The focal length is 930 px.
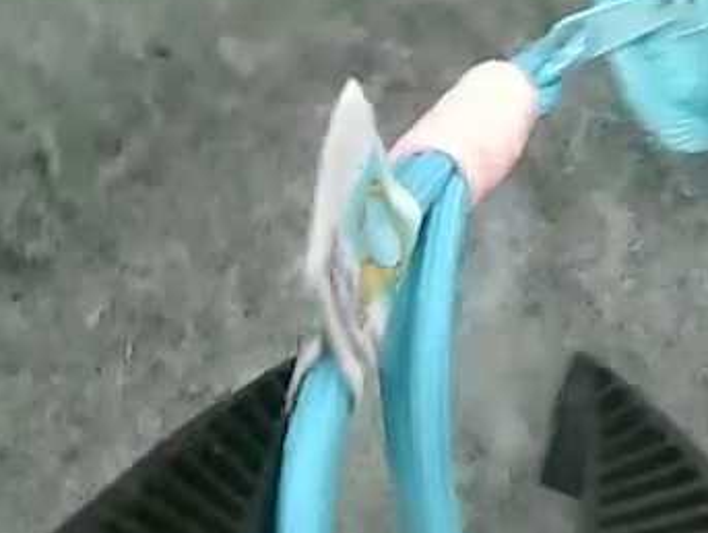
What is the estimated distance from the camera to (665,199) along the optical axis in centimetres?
23.8

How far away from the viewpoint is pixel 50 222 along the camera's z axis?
207 mm

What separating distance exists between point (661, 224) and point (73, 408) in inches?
5.88

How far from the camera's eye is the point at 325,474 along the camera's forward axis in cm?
10.9

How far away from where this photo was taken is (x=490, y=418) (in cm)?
22.6

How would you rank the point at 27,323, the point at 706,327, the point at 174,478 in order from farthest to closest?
the point at 706,327
the point at 27,323
the point at 174,478

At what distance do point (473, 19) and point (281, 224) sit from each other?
0.07 m

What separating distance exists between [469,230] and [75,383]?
0.10 metres

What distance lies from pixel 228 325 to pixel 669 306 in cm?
11.3

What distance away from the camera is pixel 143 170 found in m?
0.21

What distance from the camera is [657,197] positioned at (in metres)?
0.24

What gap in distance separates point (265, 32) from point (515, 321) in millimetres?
92

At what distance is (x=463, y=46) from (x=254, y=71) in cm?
5.2

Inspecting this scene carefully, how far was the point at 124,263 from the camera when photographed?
0.689 ft

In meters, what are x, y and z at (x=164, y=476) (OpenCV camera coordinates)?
(-0.021, 0.023, 0.104)

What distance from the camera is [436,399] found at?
11.9cm

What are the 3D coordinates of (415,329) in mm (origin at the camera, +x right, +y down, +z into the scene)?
(8, 8, 119)

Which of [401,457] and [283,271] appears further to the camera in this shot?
[283,271]

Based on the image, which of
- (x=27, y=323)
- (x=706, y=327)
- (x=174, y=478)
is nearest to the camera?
(x=174, y=478)

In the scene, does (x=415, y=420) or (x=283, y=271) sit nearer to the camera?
(x=415, y=420)

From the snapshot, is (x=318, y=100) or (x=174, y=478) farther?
(x=318, y=100)

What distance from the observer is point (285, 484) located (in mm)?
107

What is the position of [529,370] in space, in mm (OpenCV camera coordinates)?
(43, 26, 228)
